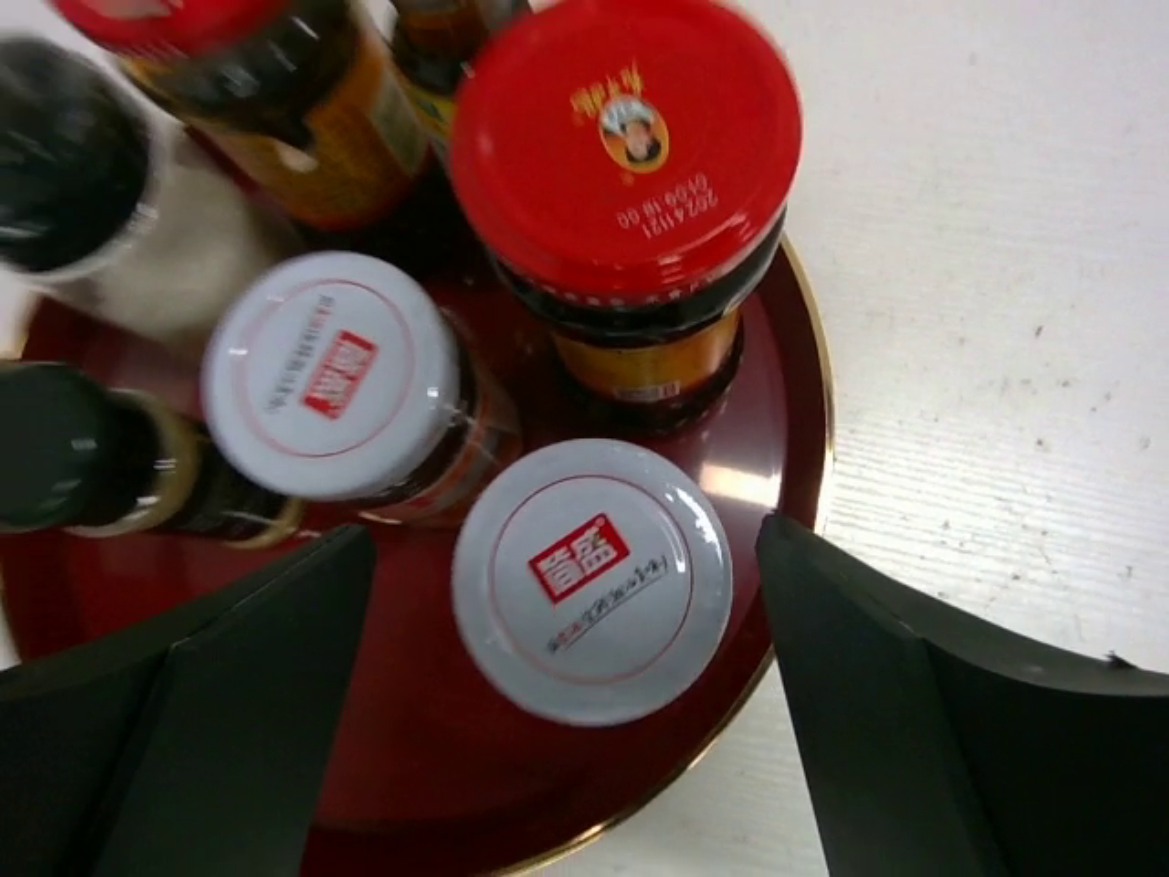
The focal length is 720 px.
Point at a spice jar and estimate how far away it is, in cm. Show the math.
Pixel: (347, 397)
Opposite edges: (278, 488), (439, 311)
Apparent size = sqrt((439 - 278)^2 + (488 - 311)^2) = 239 px
Physical size: about 5.7 cm
Distance = focal length * physical size / apparent size = 720 * 5.7 / 239 = 17.2 cm
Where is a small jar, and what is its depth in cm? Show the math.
Pixel: (123, 223)
Opposite edges: (37, 287), (161, 127)
Apparent size = sqrt((161 - 37)^2 + (287 - 127)^2) = 202 px
Physical size: about 5.7 cm
Distance = focal length * physical size / apparent size = 720 * 5.7 / 202 = 20.3 cm
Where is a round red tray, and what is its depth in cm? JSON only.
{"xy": [448, 781], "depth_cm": 24.2}
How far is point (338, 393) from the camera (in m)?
0.172
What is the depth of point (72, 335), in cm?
28.3
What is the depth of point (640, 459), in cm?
16.1
